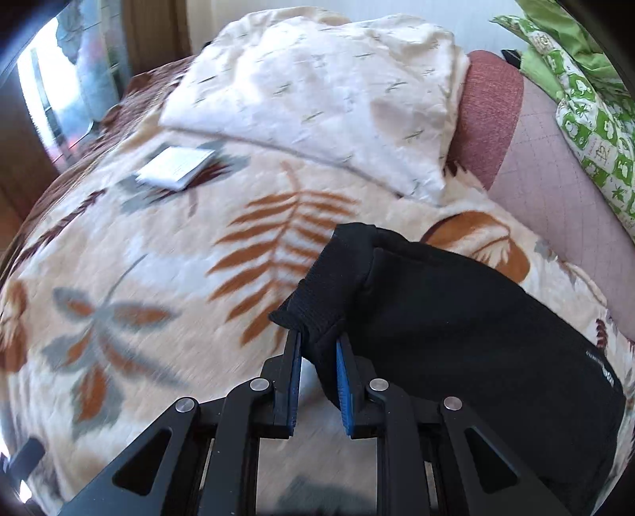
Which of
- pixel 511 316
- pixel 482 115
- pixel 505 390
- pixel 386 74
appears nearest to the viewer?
pixel 505 390

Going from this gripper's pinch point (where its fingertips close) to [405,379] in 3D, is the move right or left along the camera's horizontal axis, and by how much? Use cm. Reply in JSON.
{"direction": "right", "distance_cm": 5.4}

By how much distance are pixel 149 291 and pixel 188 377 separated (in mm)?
74

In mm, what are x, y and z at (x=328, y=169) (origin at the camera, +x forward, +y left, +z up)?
(227, -15, 103)

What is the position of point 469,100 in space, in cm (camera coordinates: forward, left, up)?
(21.3, -20.7, 23.1)

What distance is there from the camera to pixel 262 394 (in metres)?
0.070

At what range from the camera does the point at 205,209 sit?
0.197 metres

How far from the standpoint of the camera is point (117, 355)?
4.93 inches

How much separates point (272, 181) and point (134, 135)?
27.9 cm

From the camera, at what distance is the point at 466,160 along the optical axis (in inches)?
10.05

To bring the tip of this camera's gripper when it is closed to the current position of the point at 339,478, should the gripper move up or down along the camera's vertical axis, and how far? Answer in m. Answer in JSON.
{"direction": "down", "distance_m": 0.084}

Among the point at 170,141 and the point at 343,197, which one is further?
the point at 170,141

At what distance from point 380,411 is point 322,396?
7.2cm

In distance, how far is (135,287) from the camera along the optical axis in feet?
0.505

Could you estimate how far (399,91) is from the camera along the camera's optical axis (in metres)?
0.177

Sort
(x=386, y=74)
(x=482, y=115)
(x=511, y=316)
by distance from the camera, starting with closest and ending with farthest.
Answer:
(x=511, y=316), (x=386, y=74), (x=482, y=115)

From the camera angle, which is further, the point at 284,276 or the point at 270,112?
the point at 270,112

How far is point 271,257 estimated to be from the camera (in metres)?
0.177

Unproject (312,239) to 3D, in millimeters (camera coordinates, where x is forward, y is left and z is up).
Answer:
(188, 1, 26)

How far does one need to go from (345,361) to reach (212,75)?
14.07 inches

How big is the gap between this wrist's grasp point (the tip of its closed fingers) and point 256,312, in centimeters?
4.8

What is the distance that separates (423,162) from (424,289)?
13.9cm

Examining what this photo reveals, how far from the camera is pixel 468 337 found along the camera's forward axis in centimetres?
14.0

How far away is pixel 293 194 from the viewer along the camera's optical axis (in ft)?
0.691

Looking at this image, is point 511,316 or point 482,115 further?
point 482,115

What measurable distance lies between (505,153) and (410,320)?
10.84 inches

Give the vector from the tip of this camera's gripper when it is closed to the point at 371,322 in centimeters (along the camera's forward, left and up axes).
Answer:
(0.8, -3.2, 0.8)
